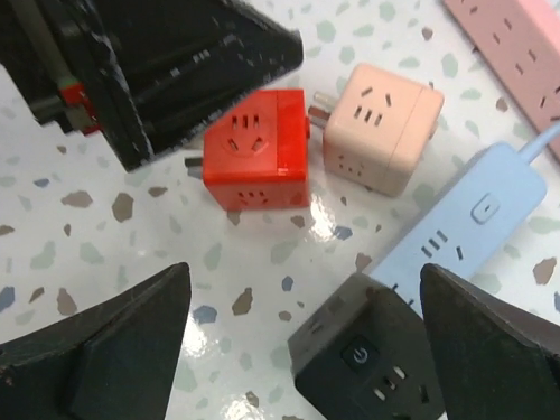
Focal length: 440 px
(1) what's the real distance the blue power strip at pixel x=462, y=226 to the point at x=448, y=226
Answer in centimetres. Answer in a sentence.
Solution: The estimated distance from the point at x=448, y=226 to the blue power strip at pixel x=462, y=226 is 0.8 centimetres.
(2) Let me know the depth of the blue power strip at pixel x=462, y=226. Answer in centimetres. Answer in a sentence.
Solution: The blue power strip at pixel x=462, y=226 sits 24.0 centimetres from the camera.
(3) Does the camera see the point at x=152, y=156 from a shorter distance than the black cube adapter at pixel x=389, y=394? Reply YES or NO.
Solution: YES
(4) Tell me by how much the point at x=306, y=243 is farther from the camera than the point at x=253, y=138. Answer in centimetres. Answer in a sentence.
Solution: The point at x=306, y=243 is farther from the camera than the point at x=253, y=138 by 4.0 centimetres.
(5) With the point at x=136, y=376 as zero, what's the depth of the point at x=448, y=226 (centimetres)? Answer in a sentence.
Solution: The point at x=448, y=226 is farther from the camera than the point at x=136, y=376 by 13.6 centimetres.
